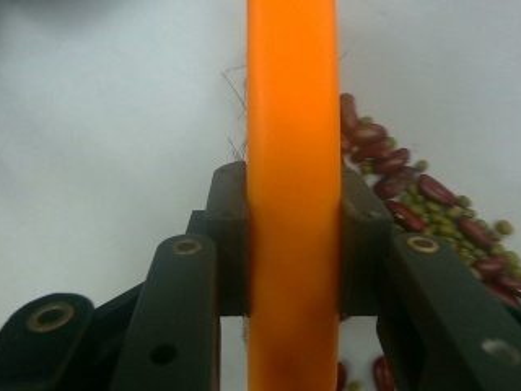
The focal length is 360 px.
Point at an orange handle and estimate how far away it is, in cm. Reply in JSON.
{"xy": [293, 160], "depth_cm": 8.3}
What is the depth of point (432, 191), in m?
0.13
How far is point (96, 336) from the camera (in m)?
0.06
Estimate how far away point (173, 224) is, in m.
0.16
